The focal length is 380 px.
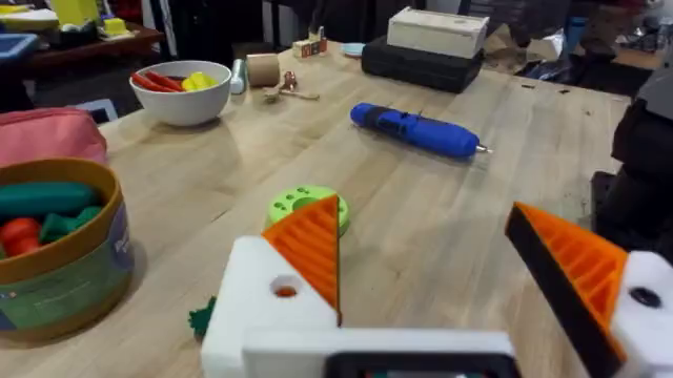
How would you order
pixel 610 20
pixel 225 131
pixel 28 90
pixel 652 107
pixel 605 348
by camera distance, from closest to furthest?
pixel 605 348, pixel 652 107, pixel 225 131, pixel 610 20, pixel 28 90

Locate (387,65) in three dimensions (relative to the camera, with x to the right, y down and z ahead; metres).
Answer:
(0.114, -0.268, 0.806)

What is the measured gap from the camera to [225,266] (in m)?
0.38

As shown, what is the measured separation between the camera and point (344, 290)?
0.36 metres

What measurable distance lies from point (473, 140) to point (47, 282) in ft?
1.62

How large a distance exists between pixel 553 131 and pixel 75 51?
1387 millimetres

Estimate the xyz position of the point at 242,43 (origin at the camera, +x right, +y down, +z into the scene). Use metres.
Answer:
(-0.538, -0.881, 2.261)

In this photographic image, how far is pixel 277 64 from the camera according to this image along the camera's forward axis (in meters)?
0.74

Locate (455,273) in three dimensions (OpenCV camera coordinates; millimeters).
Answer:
(122, 81, 381)

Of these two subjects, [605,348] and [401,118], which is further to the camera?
[401,118]

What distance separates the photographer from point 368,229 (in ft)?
1.41

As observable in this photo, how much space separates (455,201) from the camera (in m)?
0.48

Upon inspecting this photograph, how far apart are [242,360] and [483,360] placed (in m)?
0.07

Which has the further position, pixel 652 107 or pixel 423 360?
pixel 652 107

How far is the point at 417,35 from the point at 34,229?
0.72 metres

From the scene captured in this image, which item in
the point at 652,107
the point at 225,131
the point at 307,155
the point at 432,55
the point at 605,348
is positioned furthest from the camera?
the point at 432,55

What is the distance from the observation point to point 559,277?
16.3 centimetres

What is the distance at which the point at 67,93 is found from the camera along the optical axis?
2756mm

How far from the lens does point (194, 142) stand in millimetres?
575

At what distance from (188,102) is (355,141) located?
25.3 cm

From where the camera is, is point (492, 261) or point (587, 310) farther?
point (492, 261)

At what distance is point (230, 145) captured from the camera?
572 mm

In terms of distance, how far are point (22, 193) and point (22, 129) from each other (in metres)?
0.16
